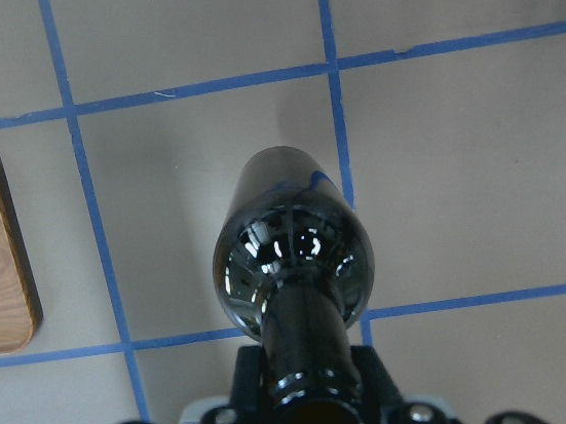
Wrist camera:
Measured in 3D, the distance from the surface at <514, 70> to the surface at <334, 98> is 6.2 inches.
Along the camera's viewing axis, the surface at <334, 98> is 16.7 inches out.
The z-distance from the camera to the surface at <382, 120> is 16.9 inches.
Measured from the camera, the surface at <249, 400> is 4.7 inches away.
